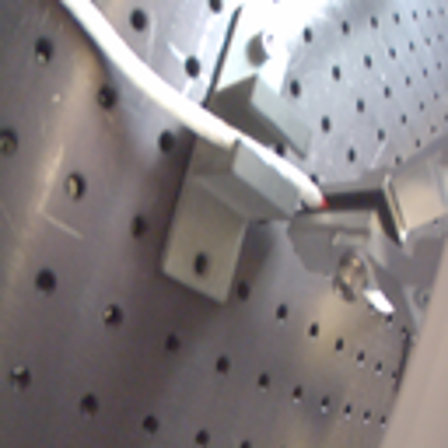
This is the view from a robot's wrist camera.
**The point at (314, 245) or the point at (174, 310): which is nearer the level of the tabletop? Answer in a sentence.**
It's the point at (174, 310).

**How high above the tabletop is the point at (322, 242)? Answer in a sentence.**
It's 3.9 centimetres up.

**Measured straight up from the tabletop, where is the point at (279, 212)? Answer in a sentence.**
It's 2.7 centimetres up.

